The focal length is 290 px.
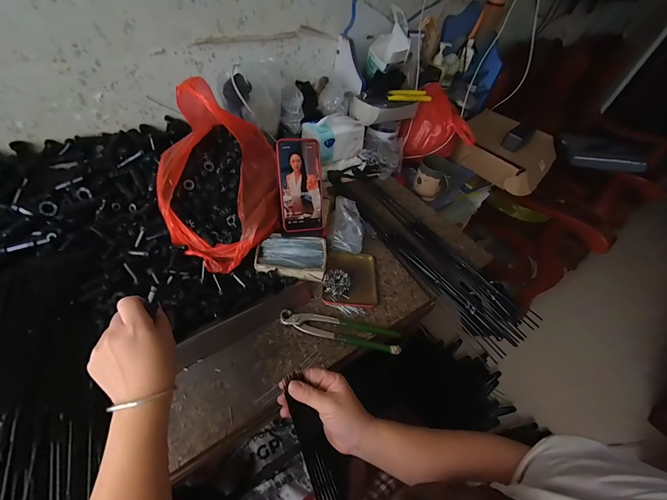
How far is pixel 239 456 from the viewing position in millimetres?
989

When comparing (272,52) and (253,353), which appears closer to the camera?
(253,353)

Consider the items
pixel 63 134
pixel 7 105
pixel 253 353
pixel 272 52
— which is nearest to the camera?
pixel 253 353

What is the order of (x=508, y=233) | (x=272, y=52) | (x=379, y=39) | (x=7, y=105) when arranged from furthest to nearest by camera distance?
(x=508, y=233), (x=379, y=39), (x=272, y=52), (x=7, y=105)

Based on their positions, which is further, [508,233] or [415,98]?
[508,233]

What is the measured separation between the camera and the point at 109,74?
1.914ft

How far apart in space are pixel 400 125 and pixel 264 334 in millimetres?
735

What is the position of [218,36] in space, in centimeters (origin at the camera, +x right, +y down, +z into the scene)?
(-25.4, -47.3, 64.6)

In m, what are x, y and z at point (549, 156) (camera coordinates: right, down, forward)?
(0.763, -0.330, 1.034)

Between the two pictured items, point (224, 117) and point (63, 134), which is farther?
point (63, 134)

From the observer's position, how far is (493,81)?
119.3 cm

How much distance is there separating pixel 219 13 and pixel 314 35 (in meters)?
0.246

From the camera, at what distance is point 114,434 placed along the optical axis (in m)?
0.269

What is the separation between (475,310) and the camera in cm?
53.7

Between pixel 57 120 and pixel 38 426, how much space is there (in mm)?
564

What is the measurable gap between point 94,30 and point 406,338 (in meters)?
1.236

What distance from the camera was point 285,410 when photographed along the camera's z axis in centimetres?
35.5

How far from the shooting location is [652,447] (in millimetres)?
1222

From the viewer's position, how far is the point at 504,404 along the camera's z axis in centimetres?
118.5

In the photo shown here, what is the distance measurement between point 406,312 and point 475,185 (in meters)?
0.767

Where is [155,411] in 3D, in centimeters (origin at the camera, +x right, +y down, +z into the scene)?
(-17.4, 15.8, 28.6)

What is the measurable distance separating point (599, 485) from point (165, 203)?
1.979ft

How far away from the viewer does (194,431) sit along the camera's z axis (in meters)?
0.377
